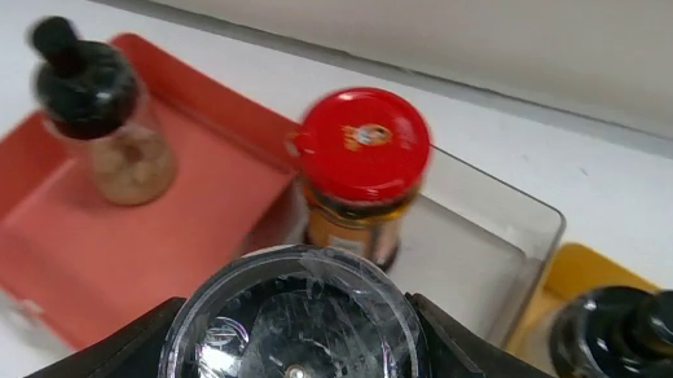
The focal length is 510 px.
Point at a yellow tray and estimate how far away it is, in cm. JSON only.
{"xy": [579, 269], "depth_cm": 31.3}
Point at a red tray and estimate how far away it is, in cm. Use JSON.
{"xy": [23, 214], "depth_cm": 37.7}
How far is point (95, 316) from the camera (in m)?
0.344
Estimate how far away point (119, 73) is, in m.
0.292
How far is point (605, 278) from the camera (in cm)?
30.9
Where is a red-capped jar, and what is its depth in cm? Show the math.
Position in the image: (363, 140)
Edge pixels: (296, 149), (418, 191)
Span in the image = sqrt((418 - 296)^2 + (191 - 149)^2) = 129 px
Real span ≈ 6.0 cm
Distance from the camera = focal length * real span / span in the image = 510 * 6.0 / 129 = 23.7 cm
